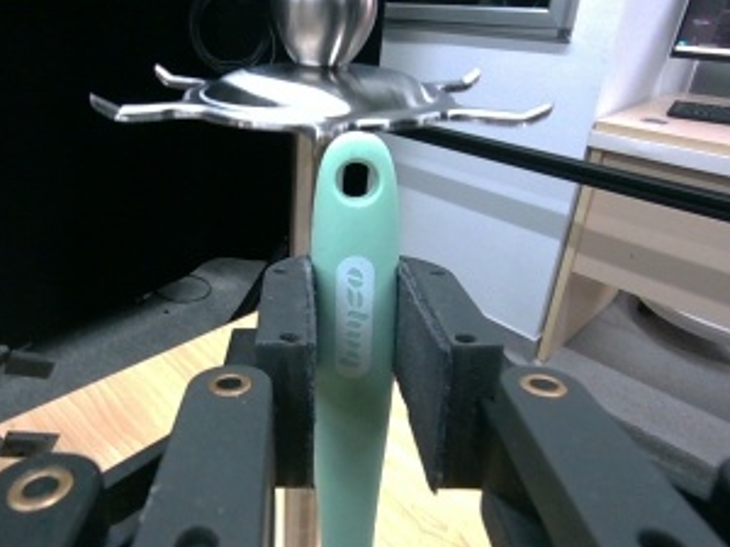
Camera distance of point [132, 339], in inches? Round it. 65 in.
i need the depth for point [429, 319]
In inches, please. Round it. 3 in.
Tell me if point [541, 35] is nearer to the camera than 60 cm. No.
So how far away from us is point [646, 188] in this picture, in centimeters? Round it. 103 cm.
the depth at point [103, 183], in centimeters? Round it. 145 cm.
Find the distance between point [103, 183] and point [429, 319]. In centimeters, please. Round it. 159 cm.
